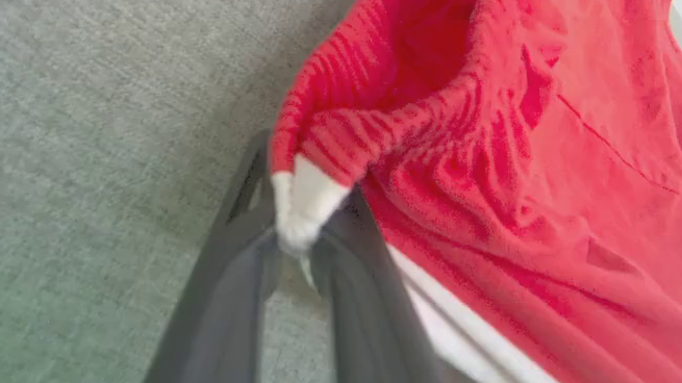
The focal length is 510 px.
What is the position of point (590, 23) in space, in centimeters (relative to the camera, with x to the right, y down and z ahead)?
(12.1, -8.2, 25.3)

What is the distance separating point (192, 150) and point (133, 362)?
0.05 metres

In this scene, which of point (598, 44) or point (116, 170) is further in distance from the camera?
point (598, 44)

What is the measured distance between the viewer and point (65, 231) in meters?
0.10

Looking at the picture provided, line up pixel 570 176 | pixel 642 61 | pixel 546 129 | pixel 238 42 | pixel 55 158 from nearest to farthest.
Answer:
pixel 55 158
pixel 238 42
pixel 546 129
pixel 570 176
pixel 642 61

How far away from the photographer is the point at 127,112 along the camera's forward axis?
0.10 m

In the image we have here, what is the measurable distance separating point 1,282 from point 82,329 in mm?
19

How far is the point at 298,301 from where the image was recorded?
0.13 meters

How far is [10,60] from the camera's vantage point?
0.09 metres

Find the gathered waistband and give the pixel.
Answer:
[444,96]

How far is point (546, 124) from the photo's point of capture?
0.20 m

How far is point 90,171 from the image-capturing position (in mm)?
100

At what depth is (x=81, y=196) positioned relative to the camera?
99mm

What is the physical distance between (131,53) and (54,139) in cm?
2.5

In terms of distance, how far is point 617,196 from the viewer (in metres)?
0.25

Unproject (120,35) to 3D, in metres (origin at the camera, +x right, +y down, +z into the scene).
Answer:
(-0.048, -0.033, 0.102)

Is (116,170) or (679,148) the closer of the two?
(116,170)

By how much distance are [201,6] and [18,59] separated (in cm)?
4.3
